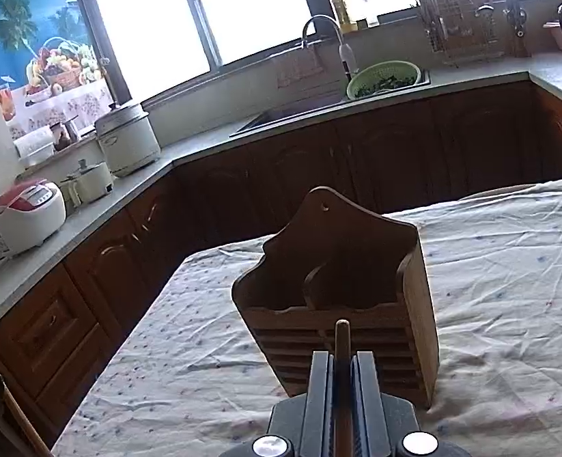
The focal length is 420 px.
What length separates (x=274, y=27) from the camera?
82.11 inches

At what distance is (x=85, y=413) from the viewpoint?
18.95 inches

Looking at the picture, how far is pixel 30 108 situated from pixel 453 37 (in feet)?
6.598

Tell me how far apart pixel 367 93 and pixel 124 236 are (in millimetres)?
1070

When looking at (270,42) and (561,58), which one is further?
(270,42)

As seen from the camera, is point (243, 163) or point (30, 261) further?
point (243, 163)

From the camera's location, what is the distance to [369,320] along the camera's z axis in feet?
0.975

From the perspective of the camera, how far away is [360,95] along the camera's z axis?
5.328 feet

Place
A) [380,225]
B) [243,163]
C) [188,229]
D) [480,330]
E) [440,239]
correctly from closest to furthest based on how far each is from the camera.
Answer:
[380,225] → [480,330] → [440,239] → [243,163] → [188,229]

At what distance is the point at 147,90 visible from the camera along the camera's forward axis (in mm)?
2458

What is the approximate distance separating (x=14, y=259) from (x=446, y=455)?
158.4cm

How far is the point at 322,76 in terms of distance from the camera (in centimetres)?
191.0

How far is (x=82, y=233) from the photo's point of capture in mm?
1253

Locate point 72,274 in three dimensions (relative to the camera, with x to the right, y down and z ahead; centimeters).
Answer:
(-65.3, 13.3, 119.3)

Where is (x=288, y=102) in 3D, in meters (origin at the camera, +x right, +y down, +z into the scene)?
(0.027, -0.621, 2.024)

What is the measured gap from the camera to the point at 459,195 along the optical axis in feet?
4.702

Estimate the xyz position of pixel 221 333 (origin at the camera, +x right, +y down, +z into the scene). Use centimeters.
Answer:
(-8.0, 13.6, 54.1)

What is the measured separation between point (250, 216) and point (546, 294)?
144.4 centimetres

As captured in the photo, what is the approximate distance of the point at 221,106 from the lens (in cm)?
218.7

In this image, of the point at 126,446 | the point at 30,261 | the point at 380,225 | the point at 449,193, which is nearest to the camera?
the point at 380,225

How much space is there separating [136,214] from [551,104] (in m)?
1.434
